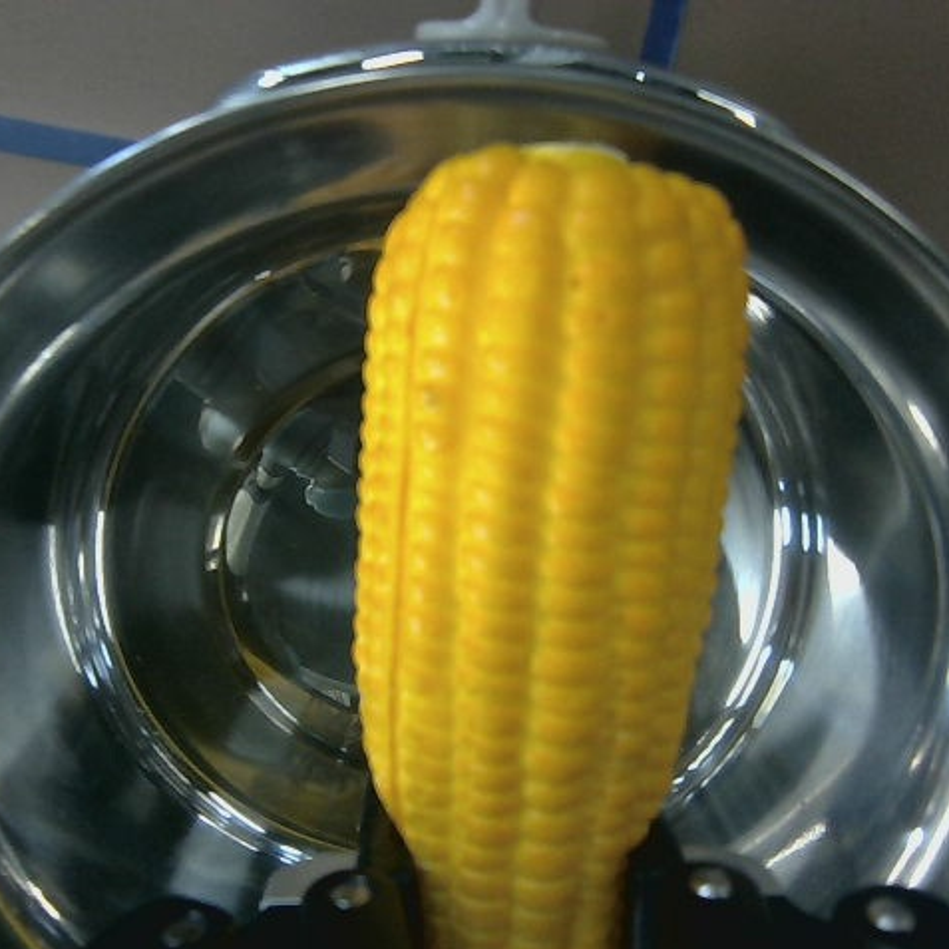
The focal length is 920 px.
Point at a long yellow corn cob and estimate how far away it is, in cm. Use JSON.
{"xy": [558, 337], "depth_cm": 10.2}
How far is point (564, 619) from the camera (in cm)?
11.0
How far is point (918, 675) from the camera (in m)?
0.205
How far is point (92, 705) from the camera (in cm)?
24.0
